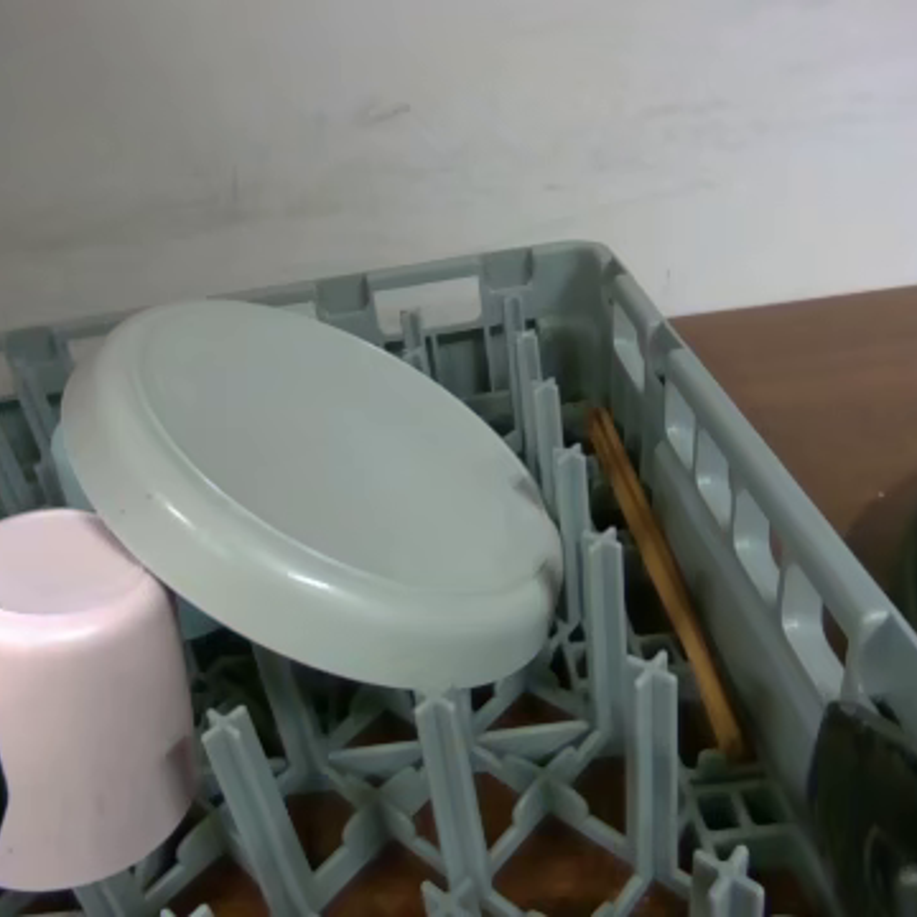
finger-to-plate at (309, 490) gap (meters) = 0.15
